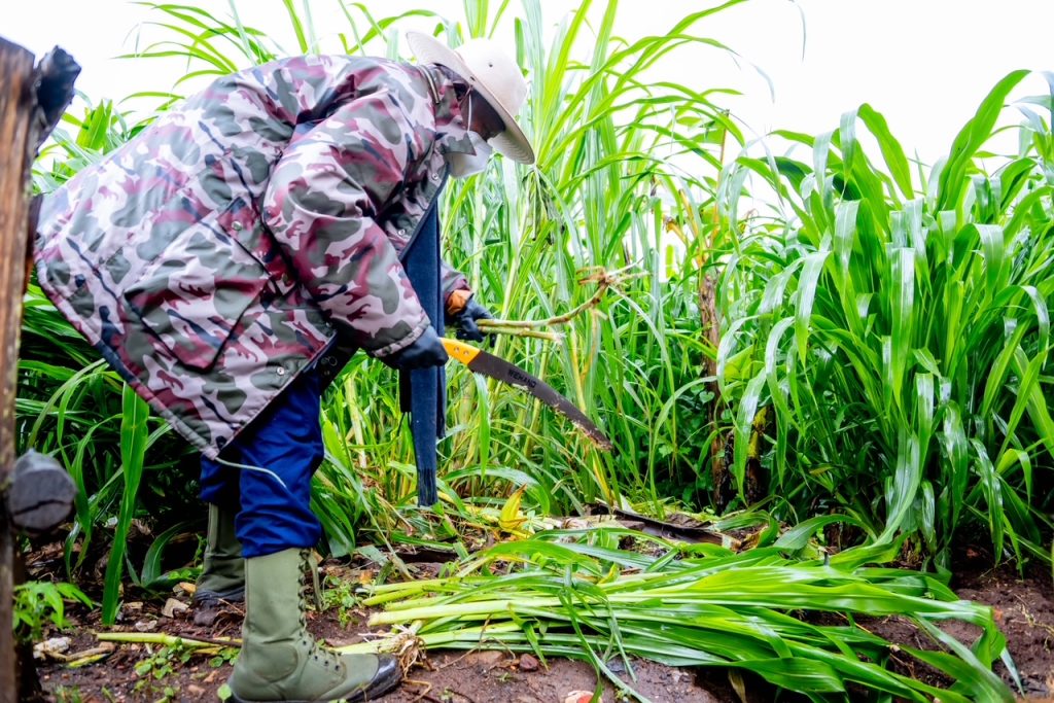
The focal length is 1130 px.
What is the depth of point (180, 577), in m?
2.683
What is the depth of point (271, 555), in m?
2.197
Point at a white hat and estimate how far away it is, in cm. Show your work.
Location: (485, 81)
Endpoints: (419, 32), (533, 162)
Size in the image = sqrt((533 - 419)**2 + (162 - 32)**2) = 173 px
Real size ~ 39.8 cm
Depth = focal length * real size / size in the image = 1130 * 39.8 / 173 = 260.0 cm
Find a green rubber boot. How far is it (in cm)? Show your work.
Location: (220, 562)
Endpoints: (219, 604), (223, 508)
Size in the image = sqrt((223 - 219)**2 + (604 - 508)**2) = 96 px
Real size ~ 22.1 cm
Depth = focal length * real size / size in the image = 1130 * 22.1 / 96 = 260.1 cm
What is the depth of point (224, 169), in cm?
222.5
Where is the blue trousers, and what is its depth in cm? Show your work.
Location: (273, 472)
Endpoints: (248, 557), (303, 371)
Size in the image = sqrt((303 - 248)**2 + (557 - 371)**2) = 194 px
Real size ~ 38.2 cm
Depth = focal length * real size / size in the image = 1130 * 38.2 / 194 = 222.5 cm
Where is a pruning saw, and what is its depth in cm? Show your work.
Location: (523, 384)
Endpoints: (443, 338), (609, 441)
Size in the image = sqrt((609 - 443)**2 + (441 - 338)**2) = 195 px
Real size ~ 45.9 cm
Depth = focal length * real size / size in the image = 1130 * 45.9 / 195 = 266.0 cm
